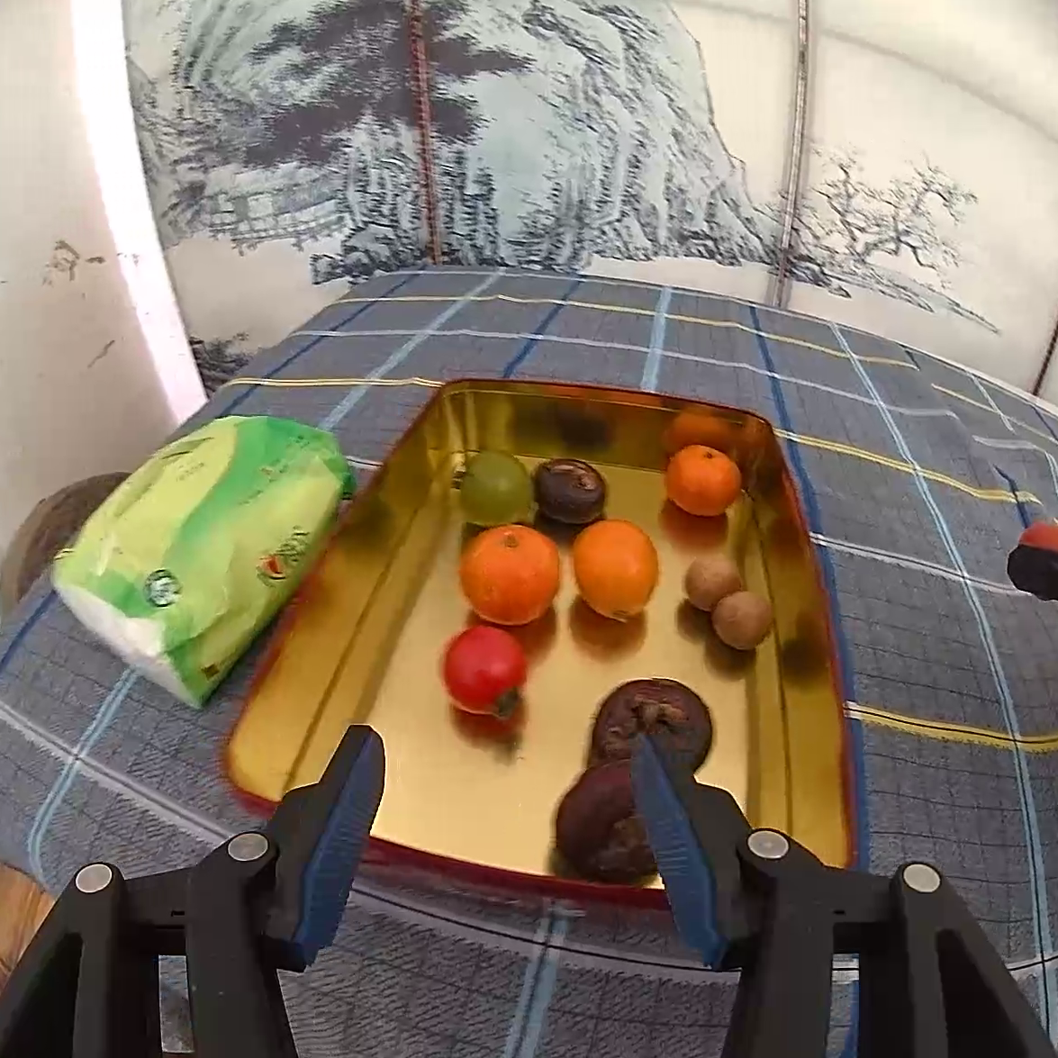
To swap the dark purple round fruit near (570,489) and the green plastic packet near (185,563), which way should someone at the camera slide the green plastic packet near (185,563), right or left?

right

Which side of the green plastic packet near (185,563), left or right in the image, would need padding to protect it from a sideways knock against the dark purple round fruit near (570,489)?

right

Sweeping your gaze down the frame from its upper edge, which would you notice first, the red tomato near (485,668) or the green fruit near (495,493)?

the green fruit

